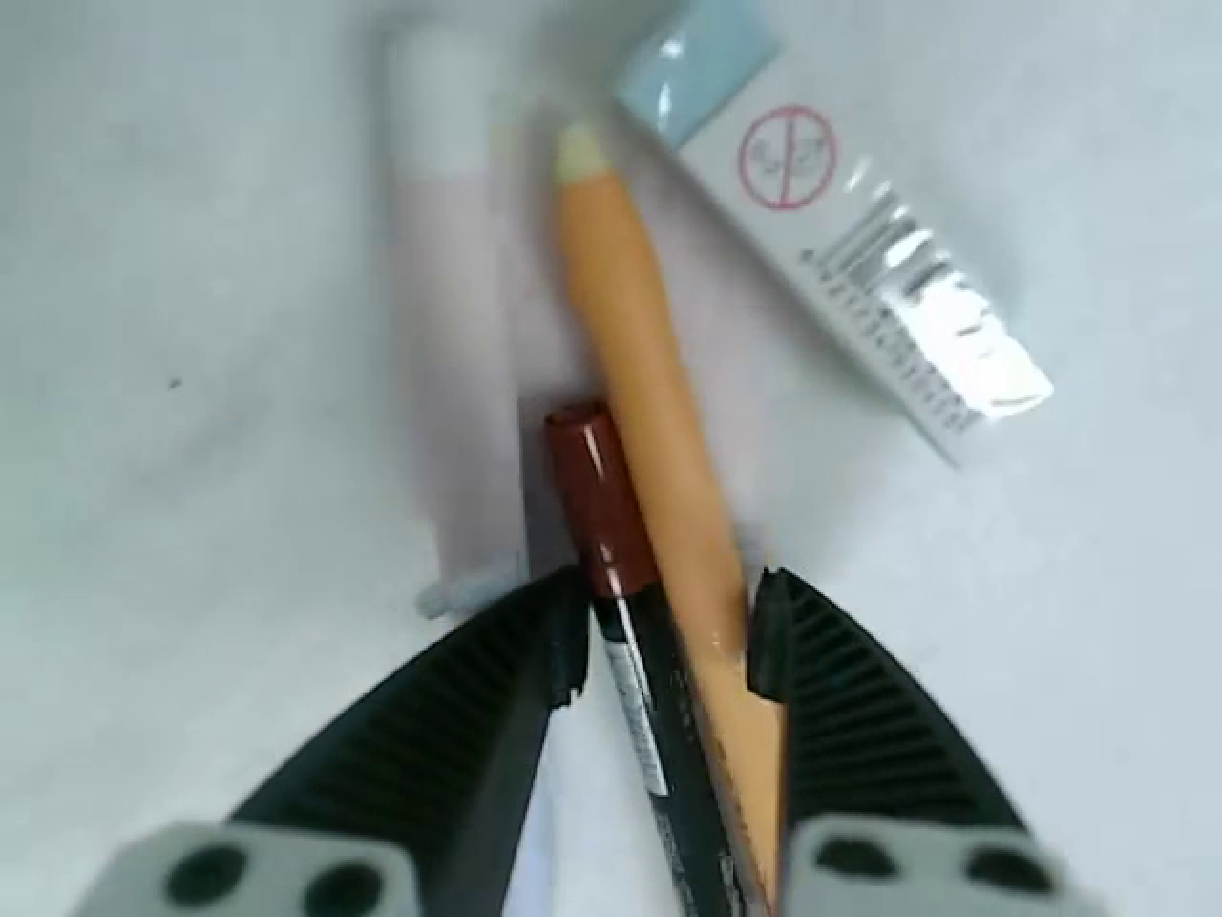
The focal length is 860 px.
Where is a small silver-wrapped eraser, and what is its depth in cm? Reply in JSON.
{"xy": [841, 230], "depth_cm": 11.5}
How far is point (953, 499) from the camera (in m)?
0.147
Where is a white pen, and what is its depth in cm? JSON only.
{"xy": [461, 287], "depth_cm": 13.0}
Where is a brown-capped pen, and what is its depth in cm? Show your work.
Position in the image: (596, 497)
Endpoints: (612, 673), (680, 653)
Span in the image = √((680 - 612)² + (673 - 653)²) = 71 px
Physical span ≈ 1.1 cm
Depth = focal length × physical span / span in the image = 860 × 1.1 / 71 = 13.3 cm
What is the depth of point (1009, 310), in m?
0.134
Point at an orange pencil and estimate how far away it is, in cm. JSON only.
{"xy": [640, 365], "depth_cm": 12.3}
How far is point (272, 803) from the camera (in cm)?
8.3
